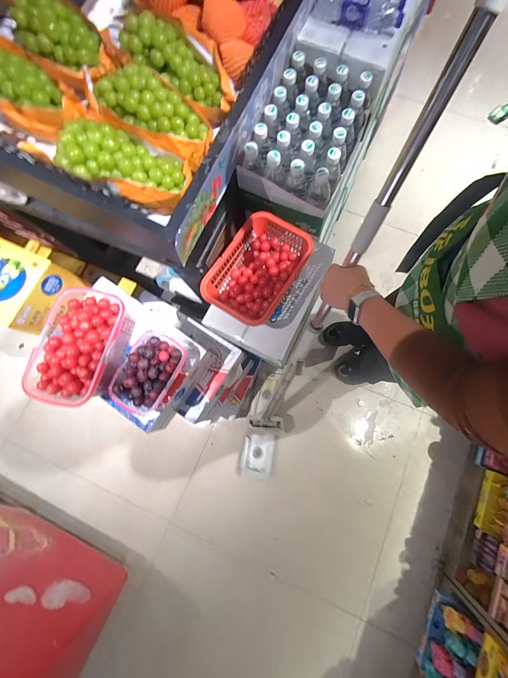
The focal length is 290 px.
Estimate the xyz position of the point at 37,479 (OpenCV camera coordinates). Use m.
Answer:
(-0.831, 0.545, 1.234)

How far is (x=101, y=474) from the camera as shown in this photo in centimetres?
124.1

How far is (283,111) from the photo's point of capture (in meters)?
0.797

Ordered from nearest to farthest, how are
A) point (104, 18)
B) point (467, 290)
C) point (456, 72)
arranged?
1. point (467, 290)
2. point (456, 72)
3. point (104, 18)

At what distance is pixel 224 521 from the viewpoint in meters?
1.163

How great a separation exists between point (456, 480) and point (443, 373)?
109.1 cm

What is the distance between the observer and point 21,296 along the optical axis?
86.8 centimetres

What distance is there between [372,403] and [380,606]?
0.720 metres

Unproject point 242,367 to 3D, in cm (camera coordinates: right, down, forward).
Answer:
(-3.0, 9.9, 102.1)

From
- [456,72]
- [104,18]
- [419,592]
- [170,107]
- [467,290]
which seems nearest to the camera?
[467,290]

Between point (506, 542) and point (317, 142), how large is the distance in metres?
1.264

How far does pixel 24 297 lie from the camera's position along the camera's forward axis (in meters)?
0.874

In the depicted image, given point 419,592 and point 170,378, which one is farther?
point 419,592

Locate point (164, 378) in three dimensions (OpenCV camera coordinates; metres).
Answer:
(-0.217, 0.098, 0.756)

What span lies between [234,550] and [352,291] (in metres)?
1.117

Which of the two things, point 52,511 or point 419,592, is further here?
point 52,511

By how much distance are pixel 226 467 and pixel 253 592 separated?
16.75 inches

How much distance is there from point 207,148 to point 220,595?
1.397 metres

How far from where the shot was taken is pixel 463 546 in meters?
0.968

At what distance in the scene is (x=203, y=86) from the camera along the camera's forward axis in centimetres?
62.3

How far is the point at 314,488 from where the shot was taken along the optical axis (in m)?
1.187

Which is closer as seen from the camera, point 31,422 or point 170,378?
point 170,378

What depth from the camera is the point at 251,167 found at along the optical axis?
0.743 m
